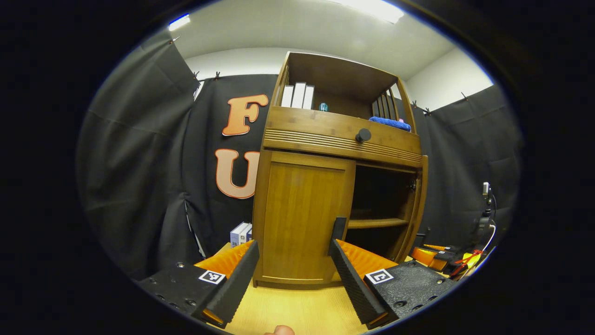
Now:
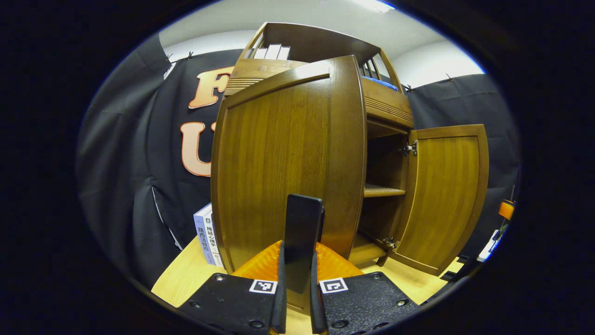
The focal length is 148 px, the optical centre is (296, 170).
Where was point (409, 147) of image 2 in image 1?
[414, 185]
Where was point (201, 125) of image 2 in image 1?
[235, 153]
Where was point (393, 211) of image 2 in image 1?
[397, 238]
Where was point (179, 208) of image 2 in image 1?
[208, 221]
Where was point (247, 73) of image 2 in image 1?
[281, 124]
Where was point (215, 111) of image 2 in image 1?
[248, 141]
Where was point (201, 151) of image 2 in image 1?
[234, 176]
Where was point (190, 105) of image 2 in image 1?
[224, 132]
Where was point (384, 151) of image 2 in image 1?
[395, 185]
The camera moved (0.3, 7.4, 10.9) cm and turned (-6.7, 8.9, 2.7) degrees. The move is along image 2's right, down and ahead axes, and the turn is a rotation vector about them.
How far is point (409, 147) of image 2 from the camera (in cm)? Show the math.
Same point in image 1: (414, 185)
Lens distortion: too large to triangulate
Depth by eye: about 37.0 cm
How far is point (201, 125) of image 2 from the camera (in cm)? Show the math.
Same point in image 1: (235, 153)
Lens distortion: too large to triangulate
Depth by eye: about 61.1 cm
